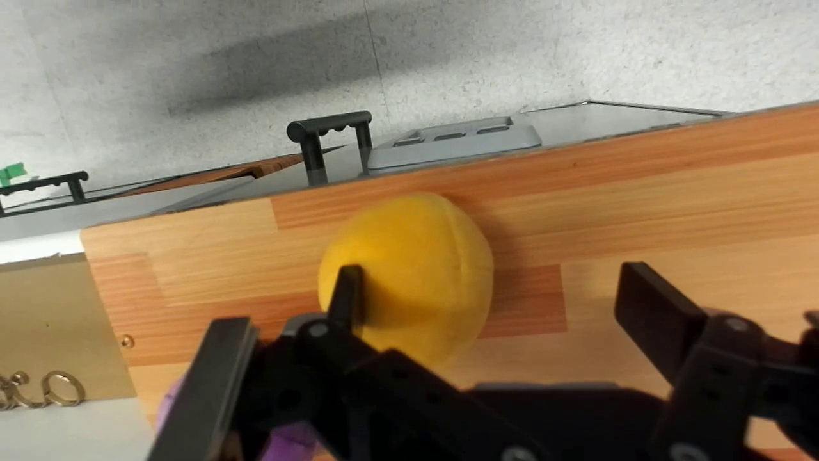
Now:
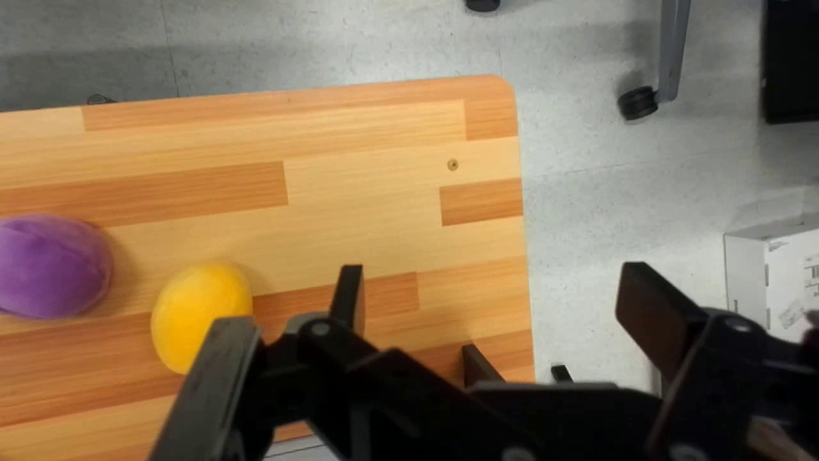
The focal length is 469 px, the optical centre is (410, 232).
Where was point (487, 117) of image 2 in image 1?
out of view
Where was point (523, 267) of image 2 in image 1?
out of view
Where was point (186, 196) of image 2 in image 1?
hidden
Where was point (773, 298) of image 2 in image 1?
out of view
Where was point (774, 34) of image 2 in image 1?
out of view
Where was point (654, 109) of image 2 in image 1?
out of view
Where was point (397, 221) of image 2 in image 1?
hidden
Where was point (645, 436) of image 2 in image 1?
on the gripper
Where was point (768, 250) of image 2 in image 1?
out of view
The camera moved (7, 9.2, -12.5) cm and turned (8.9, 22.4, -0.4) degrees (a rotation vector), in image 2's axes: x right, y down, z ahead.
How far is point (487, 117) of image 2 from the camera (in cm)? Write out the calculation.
In image 1: out of view, so can't triangulate
Estimated depth ≈ 34.3 cm
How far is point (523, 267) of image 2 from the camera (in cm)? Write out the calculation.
In image 1: out of view, so can't triangulate
Estimated depth ≈ 36.1 cm
